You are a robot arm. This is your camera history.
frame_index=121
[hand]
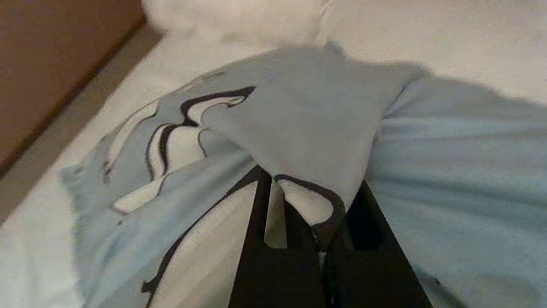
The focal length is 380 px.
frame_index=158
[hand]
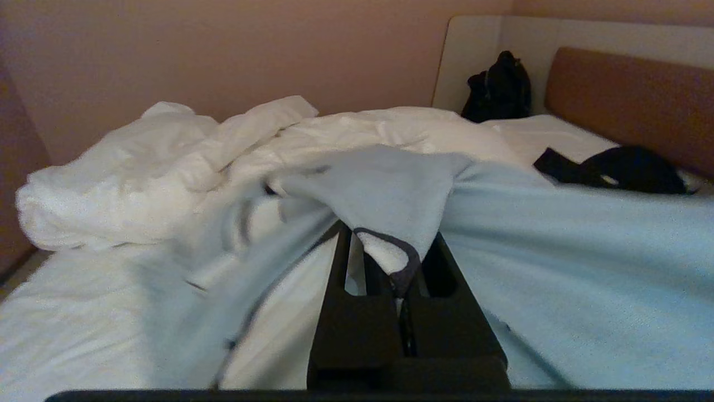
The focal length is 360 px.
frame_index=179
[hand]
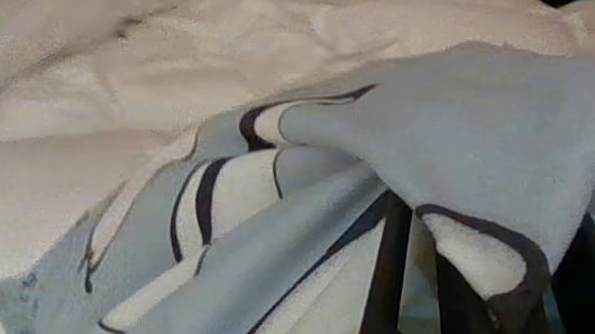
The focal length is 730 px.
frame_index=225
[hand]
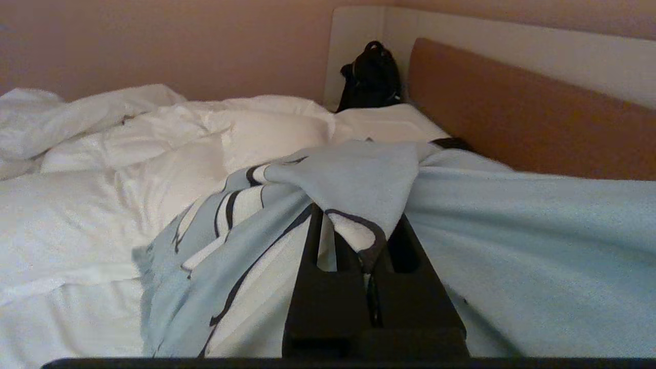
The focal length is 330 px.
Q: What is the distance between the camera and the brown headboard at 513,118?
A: 0.99 metres
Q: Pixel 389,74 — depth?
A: 1.73 metres
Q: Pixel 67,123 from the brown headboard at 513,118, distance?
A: 1.47 metres
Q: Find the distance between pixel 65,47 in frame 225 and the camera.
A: 1.80 metres
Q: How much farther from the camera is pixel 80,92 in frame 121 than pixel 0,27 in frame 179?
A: 0.52 metres
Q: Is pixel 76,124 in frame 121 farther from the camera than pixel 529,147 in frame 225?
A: yes
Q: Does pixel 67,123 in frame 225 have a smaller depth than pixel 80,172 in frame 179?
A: no
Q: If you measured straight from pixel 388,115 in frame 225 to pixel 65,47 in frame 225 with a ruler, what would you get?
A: 1.77 metres
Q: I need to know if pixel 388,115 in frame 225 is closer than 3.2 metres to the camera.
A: yes
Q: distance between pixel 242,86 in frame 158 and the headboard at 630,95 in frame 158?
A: 1.79 metres
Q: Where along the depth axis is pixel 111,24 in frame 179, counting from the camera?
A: 1.43 metres
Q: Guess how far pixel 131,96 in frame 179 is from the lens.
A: 1.25 metres
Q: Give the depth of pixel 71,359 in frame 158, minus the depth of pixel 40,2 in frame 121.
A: -0.76 metres
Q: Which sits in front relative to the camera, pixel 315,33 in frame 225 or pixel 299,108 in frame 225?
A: pixel 299,108 in frame 225
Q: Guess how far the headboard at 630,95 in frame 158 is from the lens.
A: 1.35 metres
